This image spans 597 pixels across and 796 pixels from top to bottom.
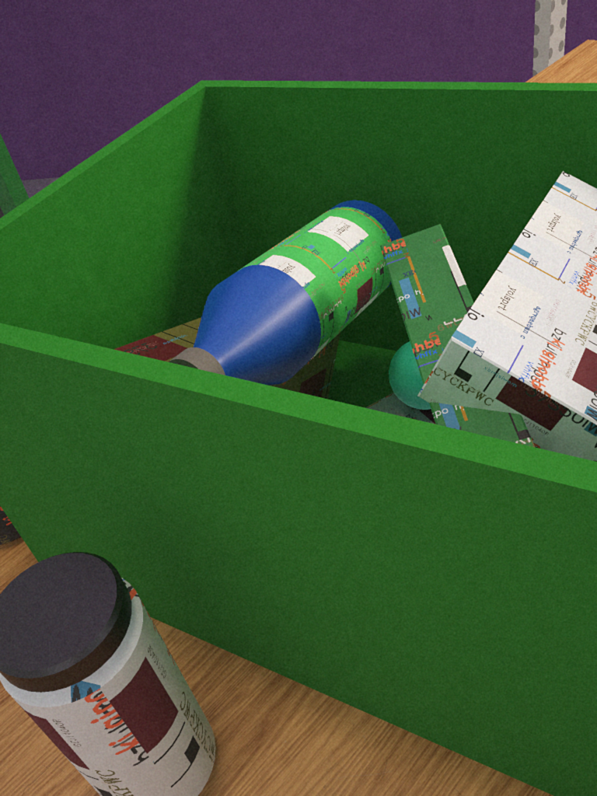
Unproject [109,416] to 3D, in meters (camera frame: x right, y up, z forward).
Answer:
(-0.081, -0.008, 0.315)

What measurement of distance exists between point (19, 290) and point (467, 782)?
35.8cm

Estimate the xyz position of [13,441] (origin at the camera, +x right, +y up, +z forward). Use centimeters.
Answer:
(-14.9, -2.3, 38.5)

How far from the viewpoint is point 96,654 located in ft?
0.923

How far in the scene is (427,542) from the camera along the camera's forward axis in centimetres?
26.2

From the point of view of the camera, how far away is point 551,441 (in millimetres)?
297

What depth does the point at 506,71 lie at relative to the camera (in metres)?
2.709

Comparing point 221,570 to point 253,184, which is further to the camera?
point 253,184

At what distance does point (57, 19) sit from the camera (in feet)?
9.517

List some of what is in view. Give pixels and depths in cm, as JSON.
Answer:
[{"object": "bottle", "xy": [294, 297], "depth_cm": 39.5}]

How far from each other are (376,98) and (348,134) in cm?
3.5

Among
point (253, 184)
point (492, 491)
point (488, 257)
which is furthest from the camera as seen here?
point (253, 184)

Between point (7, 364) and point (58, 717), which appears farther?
point (7, 364)

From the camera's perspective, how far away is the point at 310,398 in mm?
257

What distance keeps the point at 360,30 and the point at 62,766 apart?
2.812m

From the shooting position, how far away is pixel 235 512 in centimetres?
31.7

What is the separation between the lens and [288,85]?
503mm

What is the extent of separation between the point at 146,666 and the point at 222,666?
0.131 m
